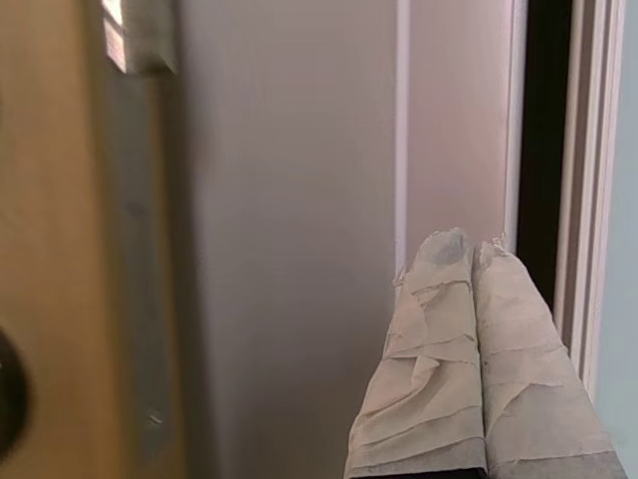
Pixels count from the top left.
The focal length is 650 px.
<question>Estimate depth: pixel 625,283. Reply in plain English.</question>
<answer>297 millimetres or so.</answer>
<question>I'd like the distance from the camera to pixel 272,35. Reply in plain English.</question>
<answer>Maybe 277 millimetres.</answer>
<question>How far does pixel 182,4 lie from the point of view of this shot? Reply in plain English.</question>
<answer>It's about 282 millimetres away.</answer>
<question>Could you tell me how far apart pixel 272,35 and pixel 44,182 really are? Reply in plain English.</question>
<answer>They're about 136 millimetres apart.</answer>
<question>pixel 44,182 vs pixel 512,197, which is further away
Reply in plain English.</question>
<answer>Pixel 512,197.</answer>
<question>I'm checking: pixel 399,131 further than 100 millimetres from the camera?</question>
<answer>Yep</answer>
